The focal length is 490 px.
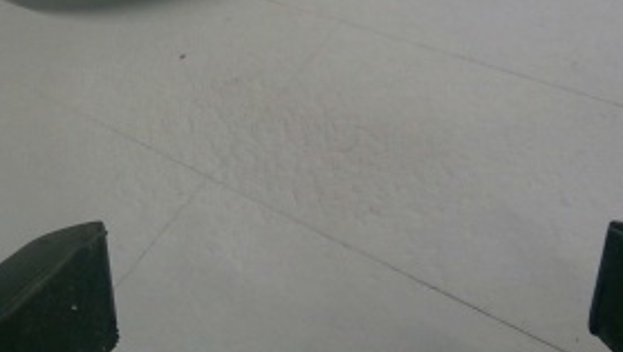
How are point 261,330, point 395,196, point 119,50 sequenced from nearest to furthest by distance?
point 261,330 → point 395,196 → point 119,50

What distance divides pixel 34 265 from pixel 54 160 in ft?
0.44

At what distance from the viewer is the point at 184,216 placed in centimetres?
16.1

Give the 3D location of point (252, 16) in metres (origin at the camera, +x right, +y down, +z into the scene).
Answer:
(-0.026, -0.070, 0.221)

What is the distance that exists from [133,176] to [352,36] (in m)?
0.10

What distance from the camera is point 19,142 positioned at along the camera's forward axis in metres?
0.19

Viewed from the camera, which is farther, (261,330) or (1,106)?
(1,106)

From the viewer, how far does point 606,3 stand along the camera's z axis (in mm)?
202

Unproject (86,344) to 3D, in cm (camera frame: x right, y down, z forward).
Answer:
(-3.4, 2.5, 7.1)

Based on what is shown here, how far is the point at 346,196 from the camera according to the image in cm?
15.9

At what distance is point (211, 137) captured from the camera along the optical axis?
18.0cm

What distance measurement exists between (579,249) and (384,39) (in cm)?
11.0

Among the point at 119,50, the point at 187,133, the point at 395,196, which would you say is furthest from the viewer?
the point at 119,50

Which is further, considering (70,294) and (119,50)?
(119,50)

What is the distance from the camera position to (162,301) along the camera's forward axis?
0.14 metres

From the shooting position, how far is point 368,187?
0.16 metres

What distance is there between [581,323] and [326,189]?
0.08 metres

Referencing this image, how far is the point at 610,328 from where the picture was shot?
0.09 m

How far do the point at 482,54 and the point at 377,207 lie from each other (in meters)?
0.08

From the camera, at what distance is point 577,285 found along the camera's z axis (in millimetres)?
133

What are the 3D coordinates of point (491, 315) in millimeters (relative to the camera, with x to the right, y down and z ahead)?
(49, 38, 131)

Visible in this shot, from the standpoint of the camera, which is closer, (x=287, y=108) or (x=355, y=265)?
(x=355, y=265)

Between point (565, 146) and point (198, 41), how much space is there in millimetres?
151
